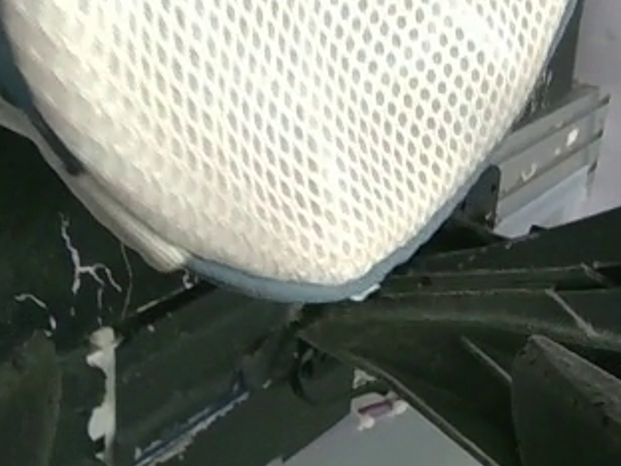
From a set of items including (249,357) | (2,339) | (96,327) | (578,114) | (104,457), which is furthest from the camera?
(578,114)

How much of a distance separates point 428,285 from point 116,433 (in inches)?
7.83

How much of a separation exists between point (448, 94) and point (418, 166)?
18 mm

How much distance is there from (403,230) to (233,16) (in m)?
0.07

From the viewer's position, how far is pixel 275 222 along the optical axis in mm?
157

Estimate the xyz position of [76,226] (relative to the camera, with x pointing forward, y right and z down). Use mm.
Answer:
(301, -82, -2)

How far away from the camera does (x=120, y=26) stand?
123 millimetres

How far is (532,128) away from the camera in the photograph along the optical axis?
0.61 metres

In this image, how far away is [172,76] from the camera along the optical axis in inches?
5.19

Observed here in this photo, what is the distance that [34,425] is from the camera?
138 mm

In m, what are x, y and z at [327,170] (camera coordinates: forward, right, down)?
(0.165, 0.003, -0.012)

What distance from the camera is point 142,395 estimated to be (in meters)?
0.36

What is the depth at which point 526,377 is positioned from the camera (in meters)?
0.14

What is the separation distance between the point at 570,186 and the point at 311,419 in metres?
0.34

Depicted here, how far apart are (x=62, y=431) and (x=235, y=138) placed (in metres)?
0.22

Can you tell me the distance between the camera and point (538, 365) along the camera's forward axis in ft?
0.45

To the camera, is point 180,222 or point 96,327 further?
point 96,327

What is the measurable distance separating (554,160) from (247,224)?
553 mm

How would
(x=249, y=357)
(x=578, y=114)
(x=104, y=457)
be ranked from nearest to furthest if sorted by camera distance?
(x=104, y=457) → (x=249, y=357) → (x=578, y=114)

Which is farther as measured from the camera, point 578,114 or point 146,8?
point 578,114

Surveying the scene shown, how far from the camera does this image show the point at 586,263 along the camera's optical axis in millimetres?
197

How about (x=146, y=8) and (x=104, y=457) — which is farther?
(x=104, y=457)

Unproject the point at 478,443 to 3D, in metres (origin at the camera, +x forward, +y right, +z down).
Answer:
(0.215, 0.042, 0.053)
